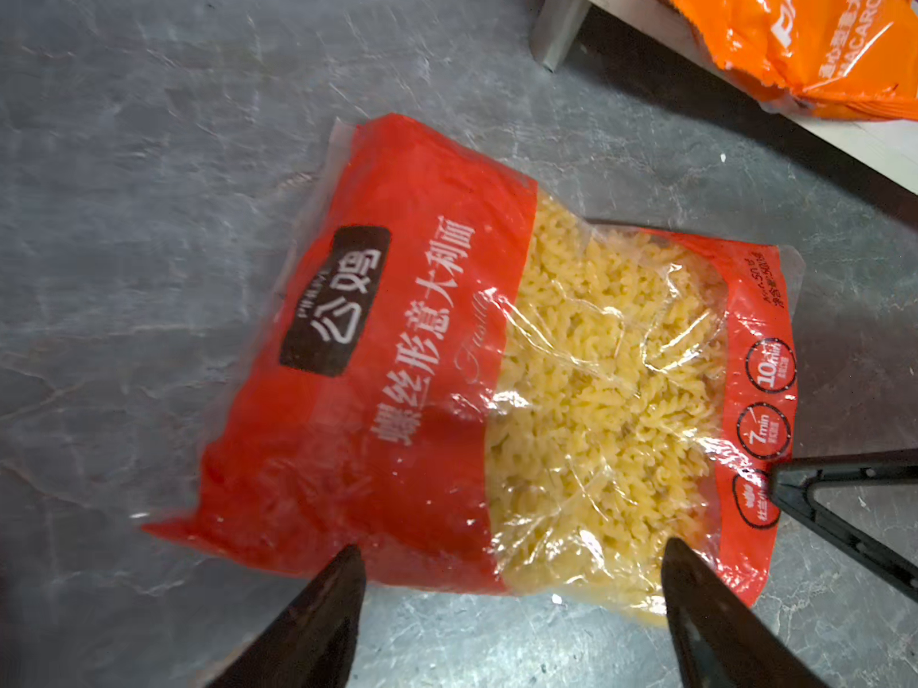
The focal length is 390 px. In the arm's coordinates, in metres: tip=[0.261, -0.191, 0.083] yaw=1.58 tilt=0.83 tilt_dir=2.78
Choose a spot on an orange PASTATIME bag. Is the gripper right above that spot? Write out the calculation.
Orange PASTATIME bag: at (821, 58)
Where the gripper would land: (471, 542)
Gap right in the image ≈ 0.156 m
Gap up in the image ≈ 0.199 m
Image right, in the arm's axes = (cos(yaw), sin(yaw)) = (cos(1.58), sin(1.58)) = (-0.009, 1.000)
Image up, in the arm's axes = (-sin(yaw), cos(yaw)) = (-1.000, -0.009)
Move = gap right · image right + gap up · image up = 0.156 · (-0.009, 1.000) + 0.199 · (-1.000, -0.009) = (-0.200, 0.154) m
Target = tip + move = (0.261, -0.191) + (-0.200, 0.154) = (0.061, -0.037) m
Length of the move = √((-0.200)² + 0.154²) = 0.252 m
Lined up (within 0.02 m)? 0.252 ≥ 0.02, so no
